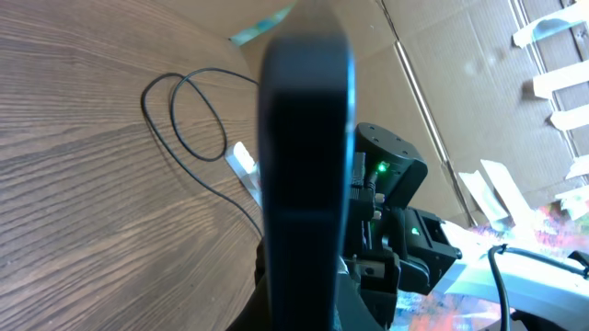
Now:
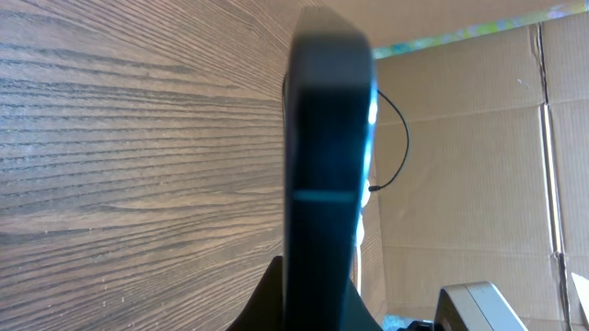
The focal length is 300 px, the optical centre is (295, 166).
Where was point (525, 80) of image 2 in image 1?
[376, 25]
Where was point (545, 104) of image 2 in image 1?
[397, 41]
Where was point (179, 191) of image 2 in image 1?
[40, 260]
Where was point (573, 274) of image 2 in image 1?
[460, 173]
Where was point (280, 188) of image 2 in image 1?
[173, 205]
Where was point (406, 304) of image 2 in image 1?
hidden
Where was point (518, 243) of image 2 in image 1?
hidden
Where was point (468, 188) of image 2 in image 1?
hidden
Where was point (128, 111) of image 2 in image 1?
out of view
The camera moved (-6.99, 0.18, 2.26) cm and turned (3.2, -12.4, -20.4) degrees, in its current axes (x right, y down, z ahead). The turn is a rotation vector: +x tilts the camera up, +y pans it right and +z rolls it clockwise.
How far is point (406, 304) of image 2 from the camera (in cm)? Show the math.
Same point in image 1: hidden, so can't triangulate
Depth by eye: about 93.3 cm
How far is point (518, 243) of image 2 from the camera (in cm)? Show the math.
Same point in image 1: hidden, so can't triangulate
Depth by eye: about 78.7 cm
